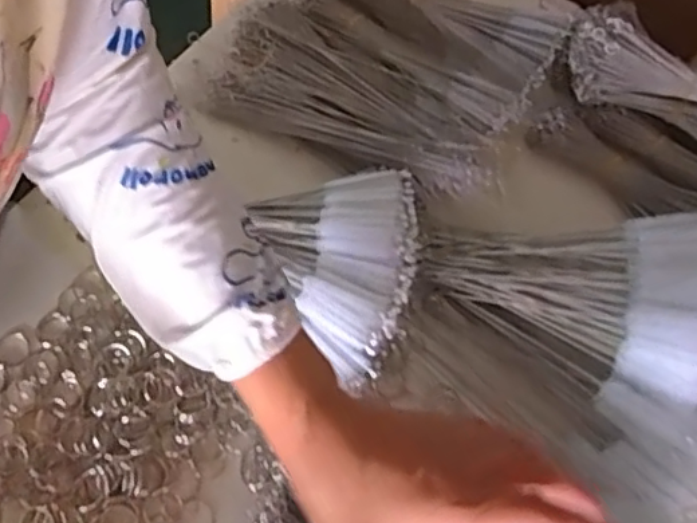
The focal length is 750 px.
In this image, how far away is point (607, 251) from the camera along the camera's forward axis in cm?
55.1

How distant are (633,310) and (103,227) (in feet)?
1.104

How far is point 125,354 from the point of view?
513mm

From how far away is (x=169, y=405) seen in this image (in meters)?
0.504

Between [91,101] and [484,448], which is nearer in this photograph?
[91,101]

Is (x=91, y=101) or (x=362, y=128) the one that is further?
(x=362, y=128)

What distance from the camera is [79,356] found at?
513 millimetres

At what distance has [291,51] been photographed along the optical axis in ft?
1.979

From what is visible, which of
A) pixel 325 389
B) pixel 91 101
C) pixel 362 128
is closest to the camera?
pixel 91 101

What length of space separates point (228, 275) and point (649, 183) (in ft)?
1.274

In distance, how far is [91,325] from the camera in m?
0.522

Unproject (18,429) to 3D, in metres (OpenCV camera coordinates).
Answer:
(-0.220, 0.112, 0.487)

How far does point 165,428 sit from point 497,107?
34.3 centimetres

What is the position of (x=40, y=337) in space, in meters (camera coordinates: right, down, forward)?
(-0.218, 0.054, 0.516)

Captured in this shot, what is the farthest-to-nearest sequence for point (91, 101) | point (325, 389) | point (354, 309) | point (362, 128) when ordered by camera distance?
point (362, 128) > point (354, 309) > point (325, 389) > point (91, 101)

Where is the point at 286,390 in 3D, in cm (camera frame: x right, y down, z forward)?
(-3.1, 6.1, 36.3)

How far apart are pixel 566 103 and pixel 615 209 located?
97 mm

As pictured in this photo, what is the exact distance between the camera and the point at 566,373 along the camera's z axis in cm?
53.6

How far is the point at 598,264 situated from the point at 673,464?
0.131 metres

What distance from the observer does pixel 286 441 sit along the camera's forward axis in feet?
1.177

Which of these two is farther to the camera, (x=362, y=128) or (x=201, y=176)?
(x=362, y=128)

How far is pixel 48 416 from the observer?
49.3cm

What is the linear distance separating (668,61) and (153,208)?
1.433 ft
